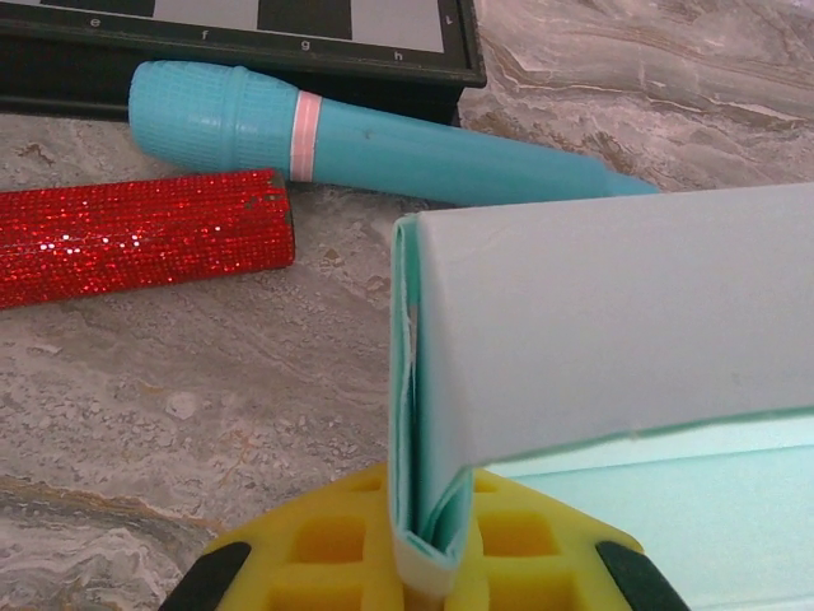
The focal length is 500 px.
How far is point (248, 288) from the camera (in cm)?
20.7
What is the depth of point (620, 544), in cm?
6.2
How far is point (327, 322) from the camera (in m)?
0.209
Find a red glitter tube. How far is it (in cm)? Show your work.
Pixel: (99, 238)
Edge pixels: (136, 183), (148, 285)
Size in pixels = √((148 - 136)² + (285 - 183)²) = 103 px
Physical size ≈ 3.6 cm
Distance = focal length × physical size / size in pixels = 500 × 3.6 / 103 = 17.5 cm
